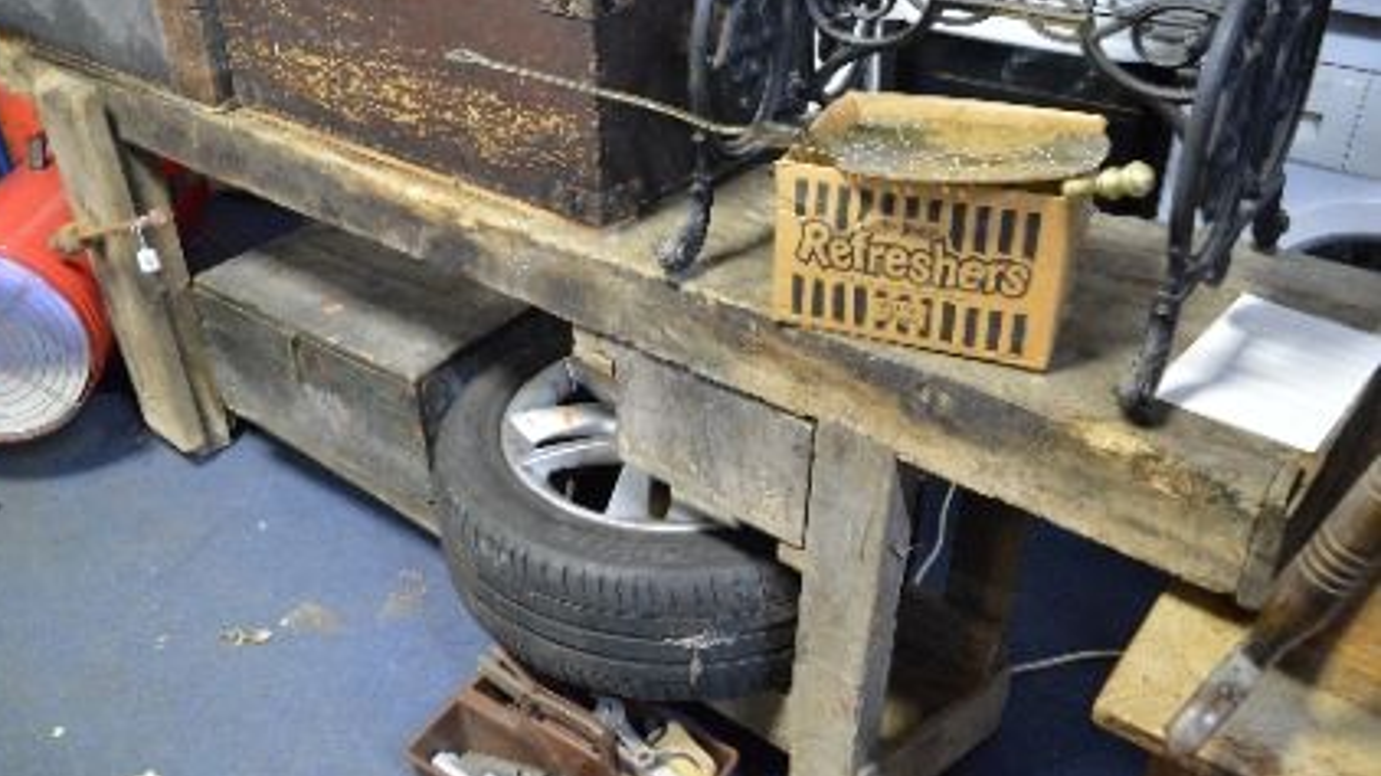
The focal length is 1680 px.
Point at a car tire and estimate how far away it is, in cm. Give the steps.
Location: (603, 574)
Edge pixels: (436, 469), (783, 685)
Apparent size = sqrt((783 - 436)**2 + (685 - 469)**2) = 409 px
Real size ~ 48.7 cm
Depth = focal length * real size / apparent size = 1680 * 48.7 / 409 = 200.0 cm
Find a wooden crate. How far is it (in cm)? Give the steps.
Location: (351, 351)
Edge pixels: (194, 296), (551, 345)
Apparent size = sqrt((551 - 194)**2 + (345 - 296)**2) = 360 px
Real size ~ 55.9 cm
Depth = focal length * real size / apparent size = 1680 * 55.9 / 360 = 260.9 cm
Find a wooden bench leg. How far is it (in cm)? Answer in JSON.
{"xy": [842, 646], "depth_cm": 191.3}
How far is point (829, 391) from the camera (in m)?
1.749
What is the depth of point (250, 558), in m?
2.804
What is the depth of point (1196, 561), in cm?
155.6
